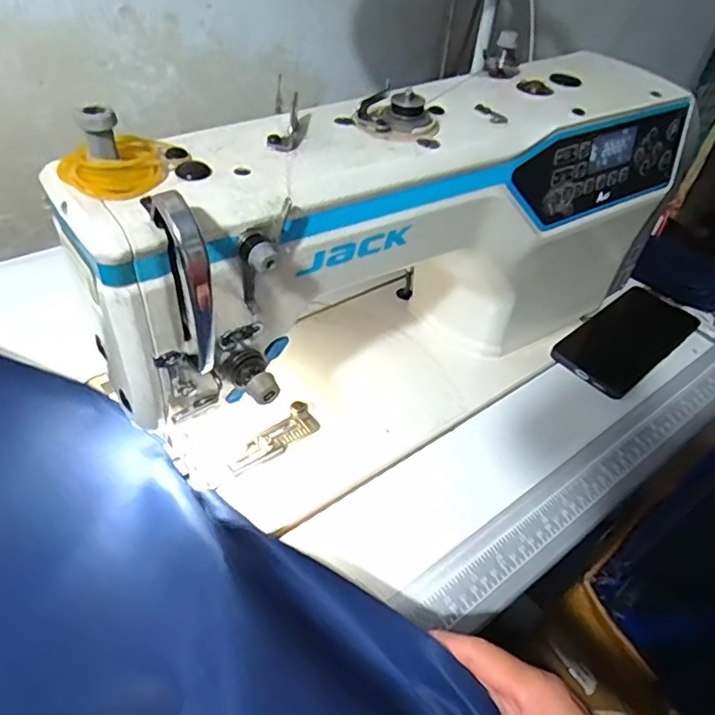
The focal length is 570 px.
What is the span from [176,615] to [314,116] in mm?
309

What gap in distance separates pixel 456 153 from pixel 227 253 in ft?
0.496

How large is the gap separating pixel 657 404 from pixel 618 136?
0.239m

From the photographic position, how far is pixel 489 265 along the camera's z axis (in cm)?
42.3

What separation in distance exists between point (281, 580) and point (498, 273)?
269mm

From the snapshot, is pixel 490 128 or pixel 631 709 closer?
pixel 490 128

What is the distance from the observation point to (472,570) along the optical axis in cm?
38.7

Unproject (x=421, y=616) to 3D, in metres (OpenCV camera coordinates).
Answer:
(0.041, 0.166, 0.363)

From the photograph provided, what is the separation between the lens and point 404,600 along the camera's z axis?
366 mm

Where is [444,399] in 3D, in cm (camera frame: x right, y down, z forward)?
(7.6, 3.6, 49.2)

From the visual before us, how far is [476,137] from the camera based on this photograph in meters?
0.346

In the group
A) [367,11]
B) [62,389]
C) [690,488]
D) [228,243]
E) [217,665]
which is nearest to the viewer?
[228,243]

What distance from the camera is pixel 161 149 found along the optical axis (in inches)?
11.41

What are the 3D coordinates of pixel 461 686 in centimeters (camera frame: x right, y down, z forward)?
(5.7, 17.9, 30.8)

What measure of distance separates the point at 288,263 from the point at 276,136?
0.233ft

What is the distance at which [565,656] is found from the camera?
2.212 ft

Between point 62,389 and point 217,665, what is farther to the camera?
point 62,389

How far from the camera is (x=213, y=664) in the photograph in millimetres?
309

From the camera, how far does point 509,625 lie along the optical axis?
3.424 ft

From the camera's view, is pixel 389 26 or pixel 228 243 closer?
pixel 228 243

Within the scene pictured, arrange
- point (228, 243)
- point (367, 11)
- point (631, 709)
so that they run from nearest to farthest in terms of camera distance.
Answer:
point (228, 243)
point (631, 709)
point (367, 11)

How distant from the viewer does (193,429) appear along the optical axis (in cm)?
43.7

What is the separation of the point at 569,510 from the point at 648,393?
150mm
